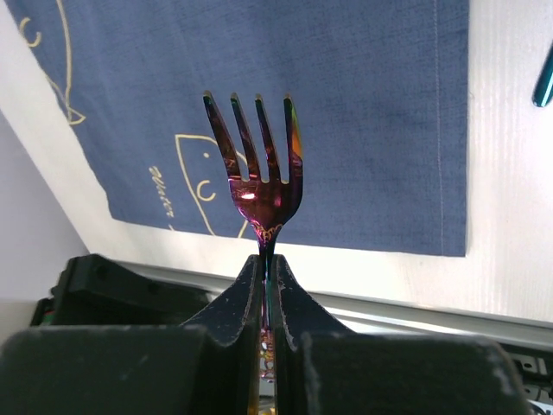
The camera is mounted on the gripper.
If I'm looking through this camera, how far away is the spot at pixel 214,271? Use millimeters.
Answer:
544 millimeters or so.
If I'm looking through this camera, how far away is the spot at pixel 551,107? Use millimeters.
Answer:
235 millimeters or so.
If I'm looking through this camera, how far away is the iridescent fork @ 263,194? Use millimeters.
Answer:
127 millimeters or so.
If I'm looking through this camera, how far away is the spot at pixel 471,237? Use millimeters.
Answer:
312 millimeters or so.
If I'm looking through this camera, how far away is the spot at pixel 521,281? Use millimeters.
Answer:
310 millimeters or so.
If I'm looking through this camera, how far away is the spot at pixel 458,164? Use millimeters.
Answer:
279 millimeters or so.
